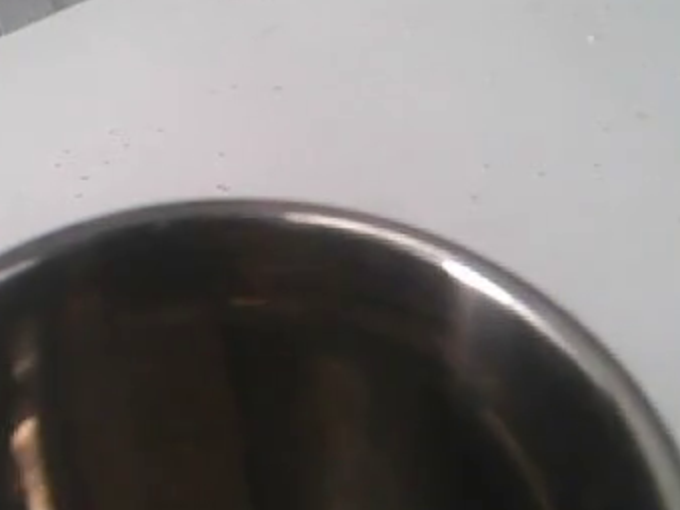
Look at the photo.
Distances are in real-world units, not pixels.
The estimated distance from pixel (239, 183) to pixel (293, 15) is 0.104 metres.
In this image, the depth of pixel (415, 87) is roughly 0.395 metres.
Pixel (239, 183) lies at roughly 0.367 metres from the camera.
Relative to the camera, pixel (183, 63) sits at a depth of 0.418 metres.
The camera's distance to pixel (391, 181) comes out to 0.362 metres.
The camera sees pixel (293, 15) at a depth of 0.434 metres.
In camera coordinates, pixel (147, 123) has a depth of 0.395 metres.
